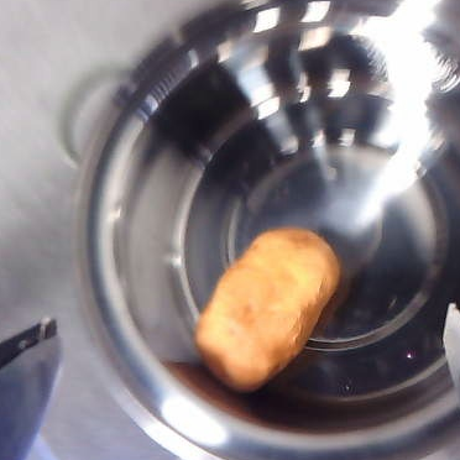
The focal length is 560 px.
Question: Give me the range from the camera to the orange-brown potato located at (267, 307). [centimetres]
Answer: Looks like 27.8 centimetres.

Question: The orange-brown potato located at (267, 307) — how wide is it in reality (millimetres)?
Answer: I'd put it at 56 millimetres.

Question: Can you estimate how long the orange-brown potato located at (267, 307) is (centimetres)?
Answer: About 9.1 centimetres.

